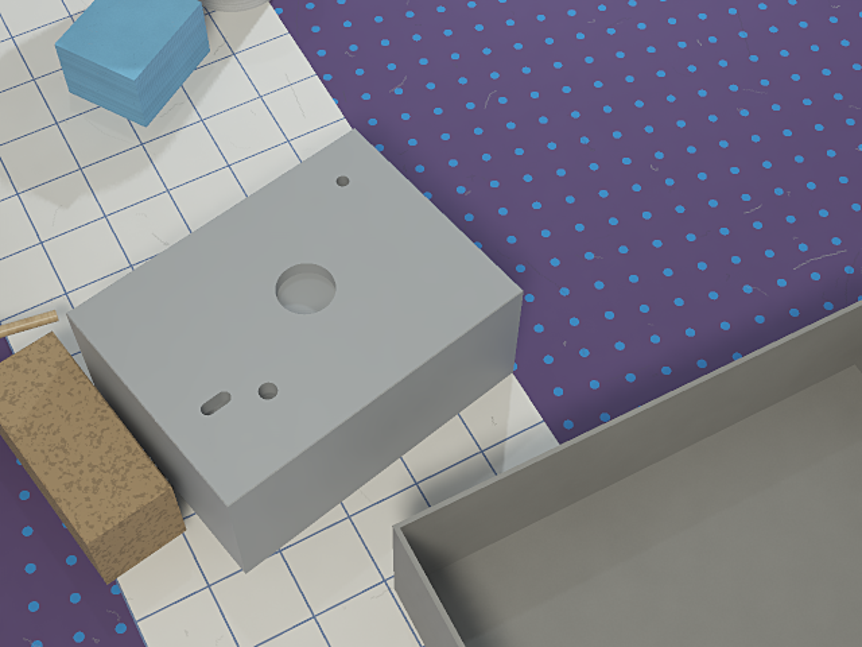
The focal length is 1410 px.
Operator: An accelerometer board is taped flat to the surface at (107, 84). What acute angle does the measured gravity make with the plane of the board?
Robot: ~0 degrees
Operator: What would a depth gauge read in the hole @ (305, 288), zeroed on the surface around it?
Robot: ~8 millimetres
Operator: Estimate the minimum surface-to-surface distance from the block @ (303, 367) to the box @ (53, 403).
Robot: ~6 millimetres
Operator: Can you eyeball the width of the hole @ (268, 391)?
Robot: ~9 millimetres
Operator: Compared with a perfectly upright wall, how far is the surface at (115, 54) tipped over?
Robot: ~90 degrees
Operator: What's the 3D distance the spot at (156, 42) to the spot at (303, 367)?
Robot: ~245 millimetres
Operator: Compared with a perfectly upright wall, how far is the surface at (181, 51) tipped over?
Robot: ~0 degrees
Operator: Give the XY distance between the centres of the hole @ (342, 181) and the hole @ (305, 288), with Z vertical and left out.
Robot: ~63 millimetres
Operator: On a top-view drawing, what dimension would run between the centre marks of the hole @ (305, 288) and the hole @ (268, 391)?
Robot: ~55 millimetres
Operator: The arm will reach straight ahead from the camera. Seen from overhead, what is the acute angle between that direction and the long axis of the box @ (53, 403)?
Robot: ~40 degrees
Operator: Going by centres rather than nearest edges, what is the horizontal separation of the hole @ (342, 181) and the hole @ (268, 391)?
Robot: ~118 millimetres
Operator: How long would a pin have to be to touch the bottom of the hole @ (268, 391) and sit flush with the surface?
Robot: ~9 millimetres
